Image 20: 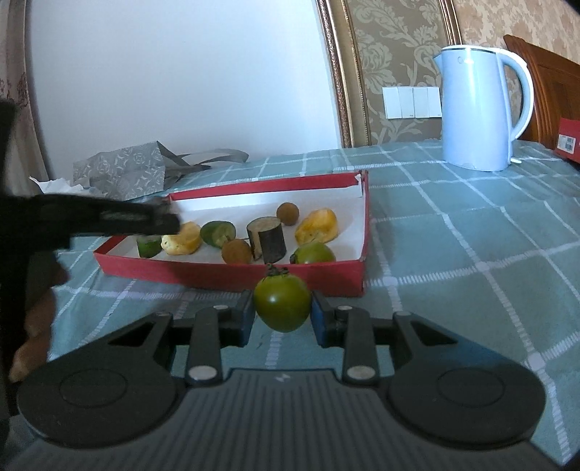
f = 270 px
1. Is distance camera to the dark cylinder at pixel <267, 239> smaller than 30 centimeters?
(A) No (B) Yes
(B)
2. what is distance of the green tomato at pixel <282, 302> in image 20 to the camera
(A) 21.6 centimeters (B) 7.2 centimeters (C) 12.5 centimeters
(C)
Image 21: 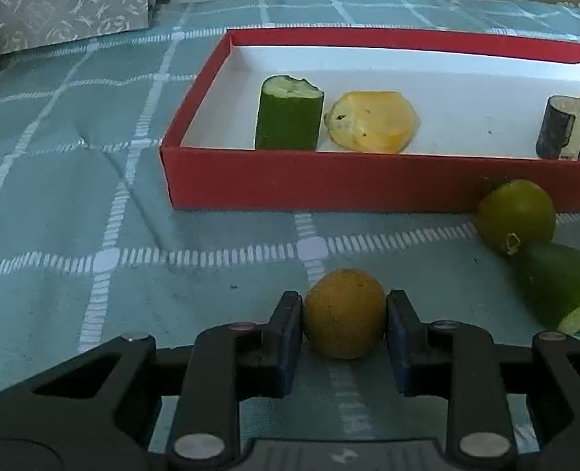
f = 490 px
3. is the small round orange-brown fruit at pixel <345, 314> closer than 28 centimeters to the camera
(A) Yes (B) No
(A)
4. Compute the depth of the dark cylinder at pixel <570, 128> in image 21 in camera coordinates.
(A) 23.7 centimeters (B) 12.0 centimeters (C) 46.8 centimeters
(A)
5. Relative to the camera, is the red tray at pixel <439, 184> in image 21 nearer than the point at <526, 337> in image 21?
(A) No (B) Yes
(A)
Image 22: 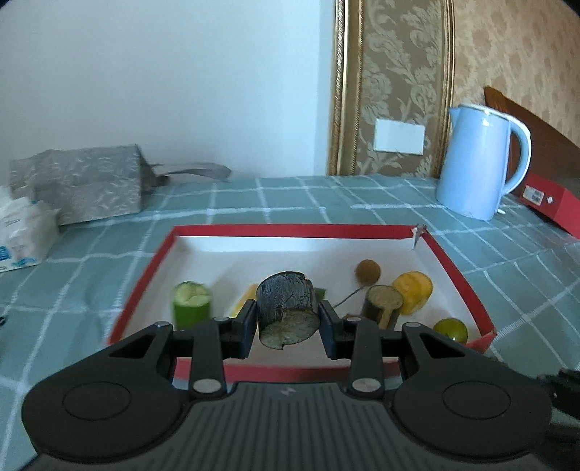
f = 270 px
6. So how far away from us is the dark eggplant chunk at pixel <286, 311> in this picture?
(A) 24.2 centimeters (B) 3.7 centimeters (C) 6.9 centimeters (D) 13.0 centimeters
(D)
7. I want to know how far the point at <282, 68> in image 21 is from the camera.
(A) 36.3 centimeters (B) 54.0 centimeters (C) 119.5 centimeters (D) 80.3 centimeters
(A)
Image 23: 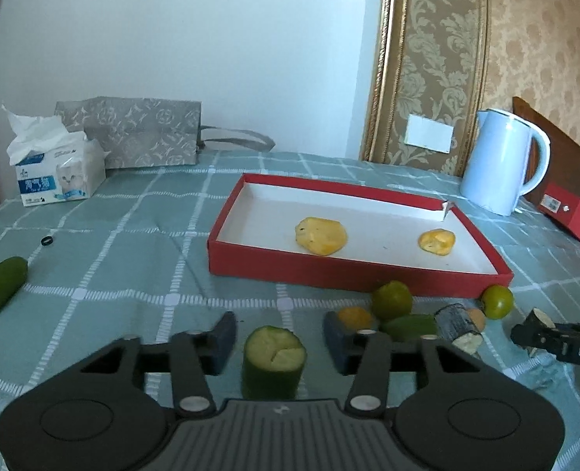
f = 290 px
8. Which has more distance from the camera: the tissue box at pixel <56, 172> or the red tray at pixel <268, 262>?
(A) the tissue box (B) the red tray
(A)
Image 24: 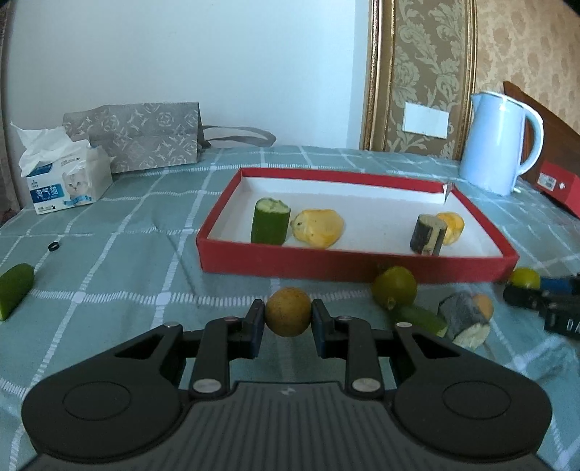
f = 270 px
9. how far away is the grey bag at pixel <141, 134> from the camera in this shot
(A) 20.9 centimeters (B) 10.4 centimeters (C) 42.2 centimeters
(C)
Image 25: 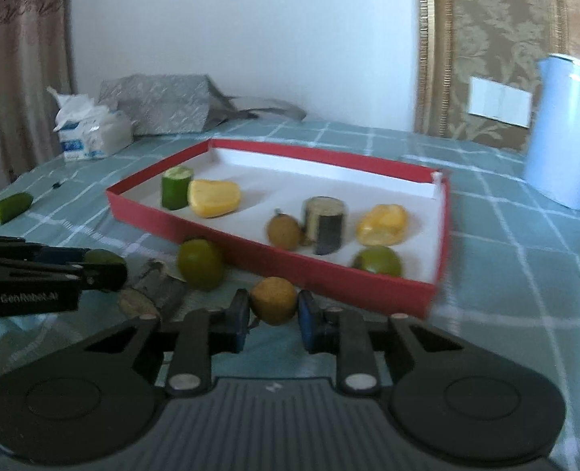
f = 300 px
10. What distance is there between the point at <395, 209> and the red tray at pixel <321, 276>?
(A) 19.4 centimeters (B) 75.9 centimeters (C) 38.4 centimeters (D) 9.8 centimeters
(D)
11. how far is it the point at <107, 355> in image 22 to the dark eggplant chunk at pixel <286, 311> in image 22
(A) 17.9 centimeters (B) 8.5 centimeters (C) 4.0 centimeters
(B)
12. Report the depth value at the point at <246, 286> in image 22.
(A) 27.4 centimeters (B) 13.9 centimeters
(A)
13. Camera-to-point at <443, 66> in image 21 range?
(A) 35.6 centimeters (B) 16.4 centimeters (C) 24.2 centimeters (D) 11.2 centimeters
(A)
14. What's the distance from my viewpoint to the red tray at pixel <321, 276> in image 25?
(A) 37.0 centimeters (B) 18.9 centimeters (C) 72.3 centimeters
(B)
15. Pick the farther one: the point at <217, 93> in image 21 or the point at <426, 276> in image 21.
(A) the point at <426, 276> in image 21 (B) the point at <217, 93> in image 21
(B)
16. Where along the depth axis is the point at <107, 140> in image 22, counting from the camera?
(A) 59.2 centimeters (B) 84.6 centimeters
(A)
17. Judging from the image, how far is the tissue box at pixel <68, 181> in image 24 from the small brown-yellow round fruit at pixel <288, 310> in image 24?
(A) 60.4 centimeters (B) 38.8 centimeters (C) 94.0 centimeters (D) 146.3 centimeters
(B)
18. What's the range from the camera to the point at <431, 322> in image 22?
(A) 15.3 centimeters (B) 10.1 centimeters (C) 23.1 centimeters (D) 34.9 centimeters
(C)
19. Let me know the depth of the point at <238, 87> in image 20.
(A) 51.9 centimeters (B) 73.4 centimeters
(B)
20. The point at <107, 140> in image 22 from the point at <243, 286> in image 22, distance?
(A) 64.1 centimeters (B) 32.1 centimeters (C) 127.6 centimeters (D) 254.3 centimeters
(A)
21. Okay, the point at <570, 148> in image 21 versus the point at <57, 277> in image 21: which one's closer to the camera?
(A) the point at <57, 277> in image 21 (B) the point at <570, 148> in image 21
(A)
